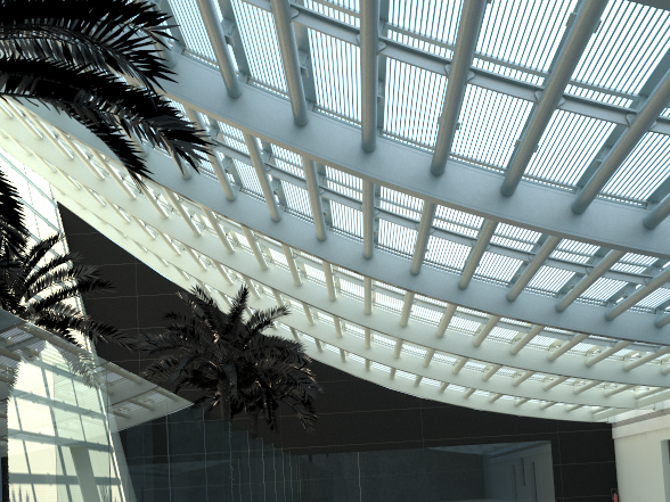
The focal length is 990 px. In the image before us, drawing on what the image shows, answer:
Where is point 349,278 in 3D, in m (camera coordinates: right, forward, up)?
(0.32, 22.44, -0.63)

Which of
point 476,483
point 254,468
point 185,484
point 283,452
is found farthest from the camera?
point 476,483

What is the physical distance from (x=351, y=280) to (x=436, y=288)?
12.1 feet

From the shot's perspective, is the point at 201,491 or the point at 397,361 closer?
the point at 201,491

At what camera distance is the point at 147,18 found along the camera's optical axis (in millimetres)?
8490

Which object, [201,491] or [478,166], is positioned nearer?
[478,166]

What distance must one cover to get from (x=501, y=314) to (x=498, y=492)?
17.9 metres

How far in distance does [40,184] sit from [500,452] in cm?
1952

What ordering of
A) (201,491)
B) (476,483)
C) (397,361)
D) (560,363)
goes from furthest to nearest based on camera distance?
(476,483)
(397,361)
(560,363)
(201,491)

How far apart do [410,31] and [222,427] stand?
344 inches

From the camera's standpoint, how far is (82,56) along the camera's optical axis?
9.38m

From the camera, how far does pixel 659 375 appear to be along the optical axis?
2459cm

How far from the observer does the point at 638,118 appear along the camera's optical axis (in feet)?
32.8

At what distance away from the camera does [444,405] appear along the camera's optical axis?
37126mm

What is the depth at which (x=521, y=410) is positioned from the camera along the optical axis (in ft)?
120

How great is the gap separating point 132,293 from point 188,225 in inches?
571

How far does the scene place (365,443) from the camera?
3688 centimetres

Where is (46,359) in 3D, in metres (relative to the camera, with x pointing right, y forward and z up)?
(-2.24, 7.76, -0.84)

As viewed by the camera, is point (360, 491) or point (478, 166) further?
point (360, 491)

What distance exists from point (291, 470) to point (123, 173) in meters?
11.8

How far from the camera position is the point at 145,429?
10982mm

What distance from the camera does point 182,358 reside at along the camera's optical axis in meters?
26.2

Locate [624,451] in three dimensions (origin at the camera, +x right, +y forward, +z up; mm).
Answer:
(10558, 35182, -7237)
